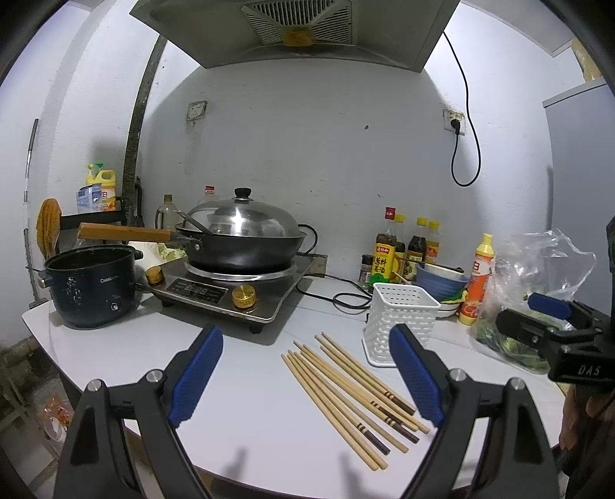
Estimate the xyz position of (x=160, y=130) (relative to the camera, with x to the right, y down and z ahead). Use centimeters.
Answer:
(-66.4, -60.7, 81.1)

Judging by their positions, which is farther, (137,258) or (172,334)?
(137,258)

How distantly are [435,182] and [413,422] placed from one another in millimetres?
732

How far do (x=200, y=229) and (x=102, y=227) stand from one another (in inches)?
7.73

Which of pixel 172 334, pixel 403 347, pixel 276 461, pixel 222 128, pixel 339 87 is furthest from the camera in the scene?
pixel 222 128

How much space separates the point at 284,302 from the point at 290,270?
9.2 centimetres

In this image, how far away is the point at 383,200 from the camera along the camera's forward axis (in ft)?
2.411

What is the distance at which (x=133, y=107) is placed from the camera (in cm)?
73.4

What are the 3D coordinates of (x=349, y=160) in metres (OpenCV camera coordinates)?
(0.151, -0.338, 0.726)

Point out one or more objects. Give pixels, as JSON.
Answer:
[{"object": "black cable", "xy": [346, 298]}]

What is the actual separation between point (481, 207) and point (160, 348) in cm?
100.8

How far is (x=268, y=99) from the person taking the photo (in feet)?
2.353

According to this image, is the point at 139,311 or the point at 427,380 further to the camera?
the point at 139,311

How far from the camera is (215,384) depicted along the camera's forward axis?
0.276m

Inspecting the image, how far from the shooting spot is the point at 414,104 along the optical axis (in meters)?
0.635

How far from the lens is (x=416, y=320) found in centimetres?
32.1

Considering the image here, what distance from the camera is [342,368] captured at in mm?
342

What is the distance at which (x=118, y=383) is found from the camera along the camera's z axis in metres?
0.218
